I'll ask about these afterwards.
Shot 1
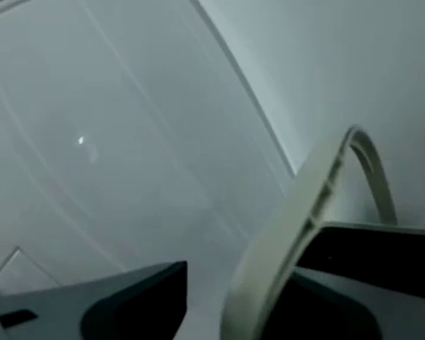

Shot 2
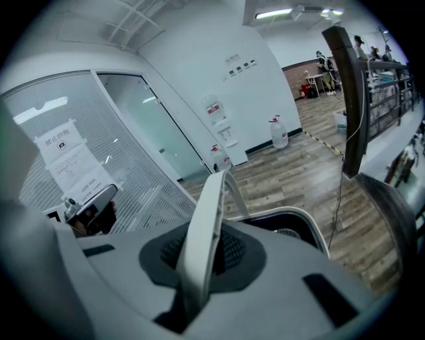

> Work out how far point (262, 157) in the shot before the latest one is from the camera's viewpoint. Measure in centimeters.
21.8 centimeters
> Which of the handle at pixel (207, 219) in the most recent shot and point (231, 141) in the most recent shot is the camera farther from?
point (231, 141) in the most recent shot
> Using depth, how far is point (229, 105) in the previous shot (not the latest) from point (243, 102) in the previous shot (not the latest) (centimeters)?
1.7 centimeters
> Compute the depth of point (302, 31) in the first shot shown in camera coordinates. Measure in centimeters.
11.3 centimeters
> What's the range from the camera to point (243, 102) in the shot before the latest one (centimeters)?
19.6 centimeters
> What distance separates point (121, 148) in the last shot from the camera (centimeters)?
68.9 centimeters
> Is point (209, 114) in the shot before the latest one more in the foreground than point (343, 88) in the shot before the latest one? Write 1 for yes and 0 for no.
0
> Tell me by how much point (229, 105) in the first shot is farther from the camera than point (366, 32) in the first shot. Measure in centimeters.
11.2 centimeters
